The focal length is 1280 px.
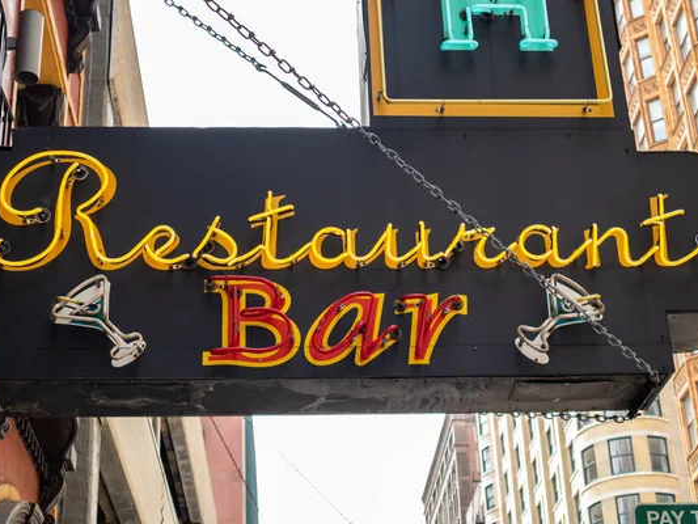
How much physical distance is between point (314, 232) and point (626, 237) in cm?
245

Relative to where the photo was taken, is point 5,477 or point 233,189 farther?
point 5,477

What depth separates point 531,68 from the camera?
1130 centimetres

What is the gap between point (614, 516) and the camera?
55873 mm

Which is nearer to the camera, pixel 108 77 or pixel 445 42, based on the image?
pixel 445 42

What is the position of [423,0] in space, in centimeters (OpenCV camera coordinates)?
(68, -238, 1161)

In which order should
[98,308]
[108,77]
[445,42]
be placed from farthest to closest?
[108,77], [445,42], [98,308]

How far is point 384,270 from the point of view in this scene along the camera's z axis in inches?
383

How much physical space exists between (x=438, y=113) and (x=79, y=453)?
8484 mm

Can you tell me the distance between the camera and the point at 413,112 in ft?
35.6

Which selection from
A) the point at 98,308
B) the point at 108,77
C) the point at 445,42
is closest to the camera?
the point at 98,308

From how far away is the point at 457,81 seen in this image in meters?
11.1

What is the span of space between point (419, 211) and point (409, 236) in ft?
0.79

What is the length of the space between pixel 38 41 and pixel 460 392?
6.71m

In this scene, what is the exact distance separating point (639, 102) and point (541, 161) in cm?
4841

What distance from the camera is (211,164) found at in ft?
33.9

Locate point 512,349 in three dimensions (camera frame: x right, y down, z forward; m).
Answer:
(1.21, 0.64, 9.42)

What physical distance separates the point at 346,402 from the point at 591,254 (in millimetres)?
2230

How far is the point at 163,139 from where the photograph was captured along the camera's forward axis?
10337mm

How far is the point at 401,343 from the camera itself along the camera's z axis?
9381 millimetres

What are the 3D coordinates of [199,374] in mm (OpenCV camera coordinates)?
(-1068, 801, 9131)

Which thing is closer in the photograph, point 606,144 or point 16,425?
point 606,144

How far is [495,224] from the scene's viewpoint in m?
10.1
